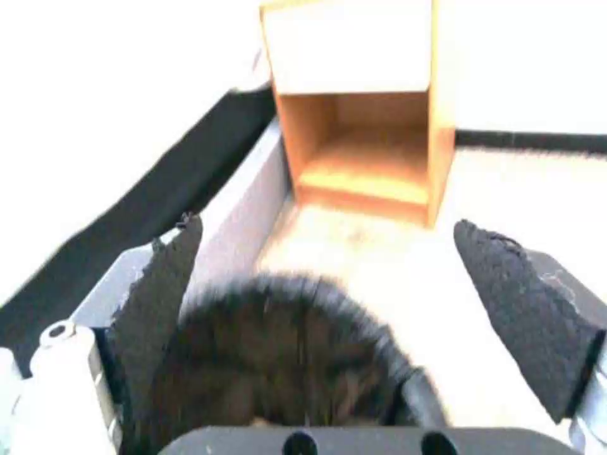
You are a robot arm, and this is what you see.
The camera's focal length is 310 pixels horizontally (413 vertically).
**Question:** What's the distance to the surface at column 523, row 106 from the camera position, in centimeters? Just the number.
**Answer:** 81.6

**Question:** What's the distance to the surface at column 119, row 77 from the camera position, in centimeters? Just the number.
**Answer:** 49.0

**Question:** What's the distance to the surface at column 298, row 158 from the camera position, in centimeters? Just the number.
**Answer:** 89.6

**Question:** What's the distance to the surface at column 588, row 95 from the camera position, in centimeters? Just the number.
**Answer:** 74.1

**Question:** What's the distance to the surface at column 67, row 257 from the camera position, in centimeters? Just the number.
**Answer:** 47.5

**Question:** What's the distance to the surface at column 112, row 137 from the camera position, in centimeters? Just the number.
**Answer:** 49.2

